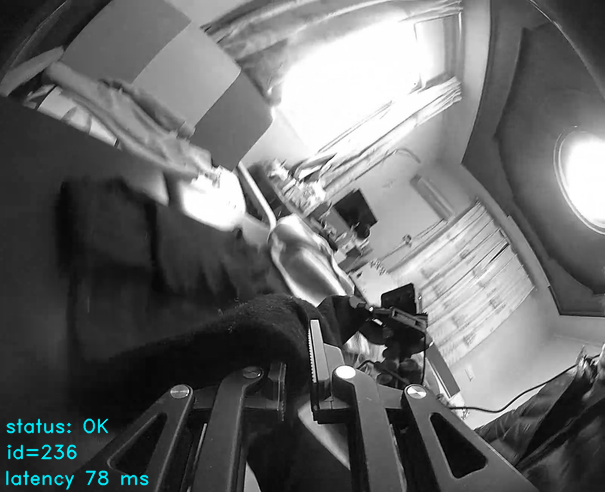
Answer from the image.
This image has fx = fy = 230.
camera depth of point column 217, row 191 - 91.7 centimeters
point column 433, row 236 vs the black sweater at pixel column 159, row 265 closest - The black sweater at pixel column 159, row 265
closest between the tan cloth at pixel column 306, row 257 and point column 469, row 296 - The tan cloth at pixel column 306, row 257
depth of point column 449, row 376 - 235.0 centimeters
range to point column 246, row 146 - 113.3 centimeters
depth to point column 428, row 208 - 305.7 centimeters
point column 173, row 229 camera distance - 30.8 centimeters
